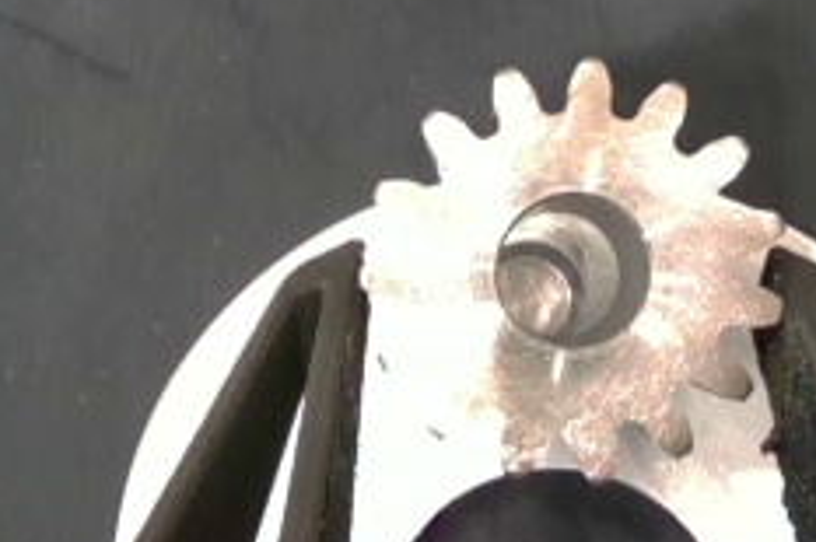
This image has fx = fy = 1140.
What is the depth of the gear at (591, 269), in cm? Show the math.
Real span: about 4.0 cm
Opposite edges: (442, 114), (709, 391)
Span in pixels = sqrt((709 - 442)^2 + (391 - 114)^2) = 385 px
Depth = focal length * real span / span in pixels = 1140 * 4.0 / 385 = 11.8 cm
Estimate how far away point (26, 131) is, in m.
0.17
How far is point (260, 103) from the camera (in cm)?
17.1
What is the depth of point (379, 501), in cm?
17.0
